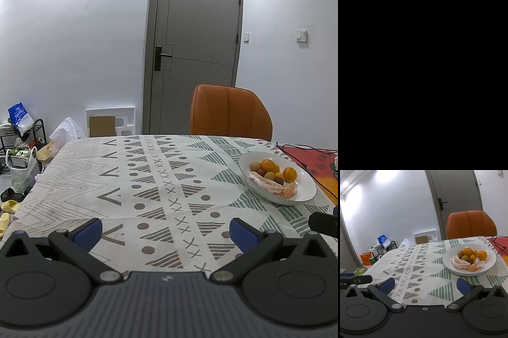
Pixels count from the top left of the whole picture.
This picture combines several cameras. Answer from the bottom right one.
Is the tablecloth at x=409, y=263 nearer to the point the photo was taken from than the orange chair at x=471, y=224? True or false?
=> True
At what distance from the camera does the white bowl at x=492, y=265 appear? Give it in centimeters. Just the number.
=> 23.5
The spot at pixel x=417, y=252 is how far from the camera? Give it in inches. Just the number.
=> 21.4
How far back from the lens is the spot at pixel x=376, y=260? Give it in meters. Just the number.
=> 2.185
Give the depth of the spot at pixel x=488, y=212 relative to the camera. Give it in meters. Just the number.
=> 1.211
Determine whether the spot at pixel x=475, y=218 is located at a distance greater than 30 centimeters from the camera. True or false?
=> True
